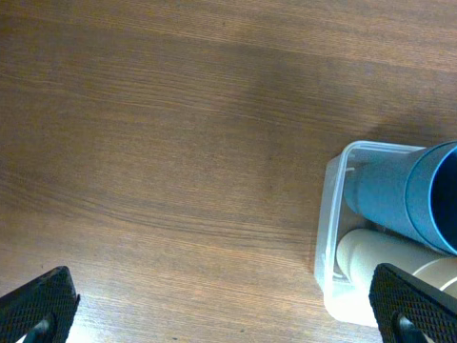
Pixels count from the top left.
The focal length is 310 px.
(1) How far do I shift left or right to line up with the blue cup? Roughly is fine.
Solution: 213 mm to the right
(2) Tell me whether the jaws would still fall short of the blue cup once pushed 100 mm along their axis. Return a boolean.
Solution: true
